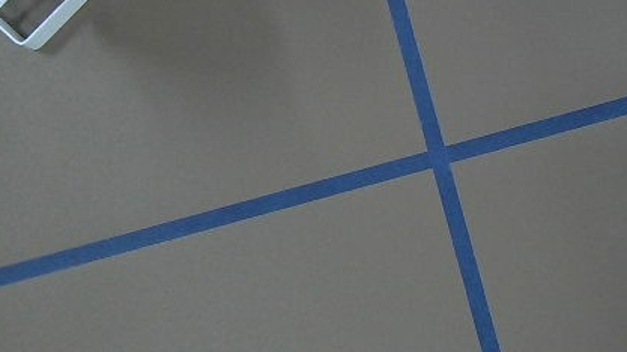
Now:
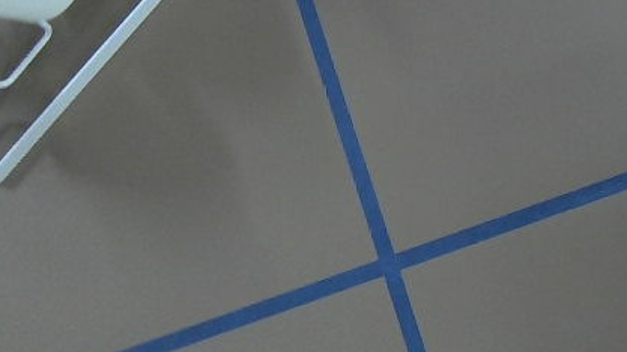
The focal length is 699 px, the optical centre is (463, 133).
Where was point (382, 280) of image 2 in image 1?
[430, 172]
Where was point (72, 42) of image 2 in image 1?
out of view
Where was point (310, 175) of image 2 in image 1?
[361, 60]
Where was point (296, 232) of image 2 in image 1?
[344, 118]
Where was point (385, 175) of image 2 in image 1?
[439, 65]
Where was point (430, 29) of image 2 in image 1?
out of view
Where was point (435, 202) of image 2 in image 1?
[489, 96]
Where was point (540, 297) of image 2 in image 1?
[592, 200]
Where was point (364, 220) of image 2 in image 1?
[415, 110]
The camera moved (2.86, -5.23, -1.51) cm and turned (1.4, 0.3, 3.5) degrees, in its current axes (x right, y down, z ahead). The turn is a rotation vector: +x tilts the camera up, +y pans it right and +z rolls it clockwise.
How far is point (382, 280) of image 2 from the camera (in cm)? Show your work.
Same point in image 1: (430, 172)
Lens distortion: small
With the camera's turn undone = (430, 172) rotated by (-1.4, -0.3, -3.5) degrees = (429, 191)
Shift in y = 191 - 280 = -89 px
Pixels from centre = 191 - 133 = 58 px
Depth = (focal length × move down - pixels from centre × move ahead) / shift = (699 × (-5.23) - 58 × (-1.51)) / (-89) = (-3655.77 - (-87.58)) / (-89) = -3568.19 / (-89) = 40.1 cm
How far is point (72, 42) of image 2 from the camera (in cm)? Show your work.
Same point in image 1: out of view, so can't triangulate
Depth ≈ 41.8 cm
